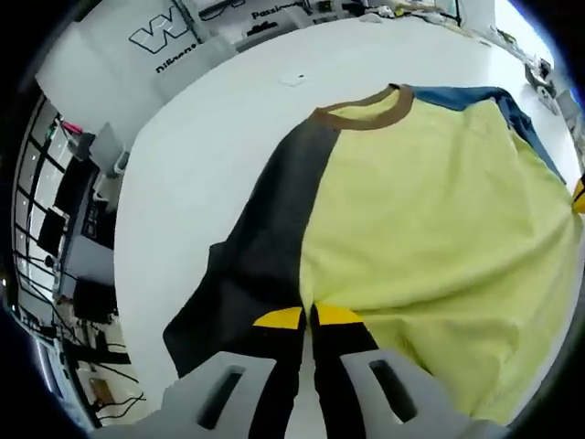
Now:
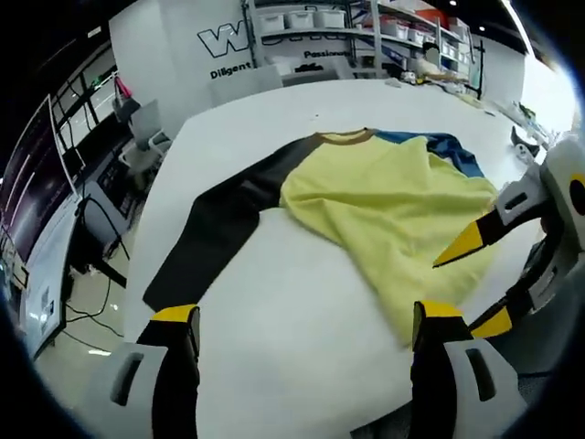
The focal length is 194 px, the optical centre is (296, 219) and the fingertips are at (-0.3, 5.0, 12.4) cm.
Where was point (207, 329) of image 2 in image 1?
out of view
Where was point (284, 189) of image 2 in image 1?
[305, 292]
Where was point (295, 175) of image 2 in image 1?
[315, 240]
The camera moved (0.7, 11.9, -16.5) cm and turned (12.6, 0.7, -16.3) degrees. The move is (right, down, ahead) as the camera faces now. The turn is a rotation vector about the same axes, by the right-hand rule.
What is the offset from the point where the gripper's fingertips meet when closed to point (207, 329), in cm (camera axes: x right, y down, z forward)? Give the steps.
Match in image 1: out of view, so can't triangulate
Depth by eye ≈ 16.7 cm
Right of the camera ≈ -9.5 cm
Down from the camera ≈ 11.7 cm
Offset = (right, down, depth) - fingertips = (-9.5, 11.7, 16.7) - (-0.3, 5.0, 12.4) = (-9.2, 6.7, 4.3) cm
Is that point where the fingertips would close? no
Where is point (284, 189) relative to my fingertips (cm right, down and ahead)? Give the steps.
Match in image 1: (305, 292)
Lens distortion: small
Without the rotation = (305, 292) rotated by (-12.6, -0.7, 16.3) degrees = (274, 345)
Shift in y = 345 - 189 = 156 px
Pixels from centre = 345 - 219 = 126 px
Depth = (focal length × move down - pixels from centre × move ahead) / shift = (194 × 11.9 - 126 × (-16.5)) / 156 = (2308.6 - (-2079)) / 156 = 4387.6 / 156 = 28.1 cm
Right of the camera = (x - centre x) × depth / focal length = (284 - 296) × 28.1 / 194 = -1.7 cm
Down from the camera = (y - centre y) × depth / focal length = (189 - 219) × 28.1 / 194 = -4.3 cm
Offset = (right, down, depth) - fingertips = (-1.7, -4.3, 28.1) - (-0.3, 5.0, 12.4) = (-1.4, -9.3, 15.7) cm
Is that point where the fingertips would close? no
